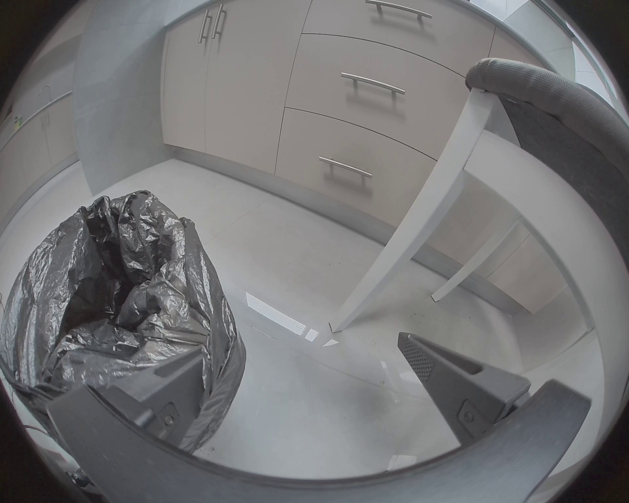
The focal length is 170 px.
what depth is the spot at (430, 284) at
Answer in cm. 52.5 centimetres
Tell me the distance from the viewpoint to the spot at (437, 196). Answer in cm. 13.1 centimetres
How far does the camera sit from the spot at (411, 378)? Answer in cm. 29.5 centimetres
